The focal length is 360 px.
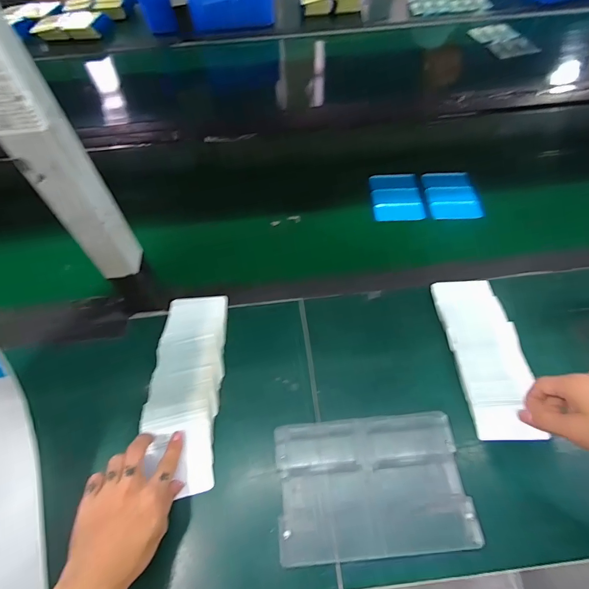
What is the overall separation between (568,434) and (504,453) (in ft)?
0.32

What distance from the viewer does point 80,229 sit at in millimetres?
380

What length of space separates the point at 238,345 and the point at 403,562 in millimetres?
317

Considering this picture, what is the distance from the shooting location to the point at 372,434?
42.4 cm

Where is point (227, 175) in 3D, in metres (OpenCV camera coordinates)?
(-0.158, -0.279, 0.836)

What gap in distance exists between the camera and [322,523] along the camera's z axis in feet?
1.25

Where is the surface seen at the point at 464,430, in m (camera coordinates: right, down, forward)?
(0.207, 0.166, 0.434)

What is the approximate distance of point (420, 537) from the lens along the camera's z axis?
0.37m

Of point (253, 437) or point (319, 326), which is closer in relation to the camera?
point (253, 437)

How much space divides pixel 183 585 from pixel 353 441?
227 millimetres

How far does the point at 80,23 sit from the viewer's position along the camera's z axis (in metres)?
1.06

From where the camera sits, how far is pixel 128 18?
3.892 feet

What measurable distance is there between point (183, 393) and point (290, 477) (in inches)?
6.54

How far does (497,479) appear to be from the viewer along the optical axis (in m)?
0.42

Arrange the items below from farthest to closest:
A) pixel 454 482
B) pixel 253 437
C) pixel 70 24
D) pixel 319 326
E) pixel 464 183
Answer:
pixel 70 24, pixel 464 183, pixel 319 326, pixel 253 437, pixel 454 482

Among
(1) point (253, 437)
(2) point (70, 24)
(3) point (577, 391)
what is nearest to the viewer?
(3) point (577, 391)

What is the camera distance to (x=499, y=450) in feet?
1.41

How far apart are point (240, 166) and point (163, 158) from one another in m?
0.17

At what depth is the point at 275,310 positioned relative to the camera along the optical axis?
52.6 cm

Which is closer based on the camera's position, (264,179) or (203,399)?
(203,399)

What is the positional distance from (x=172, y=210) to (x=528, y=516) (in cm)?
79.9

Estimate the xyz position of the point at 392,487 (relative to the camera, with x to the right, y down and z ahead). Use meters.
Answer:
(0.108, 0.213, 0.392)

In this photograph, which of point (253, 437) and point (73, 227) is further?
point (253, 437)
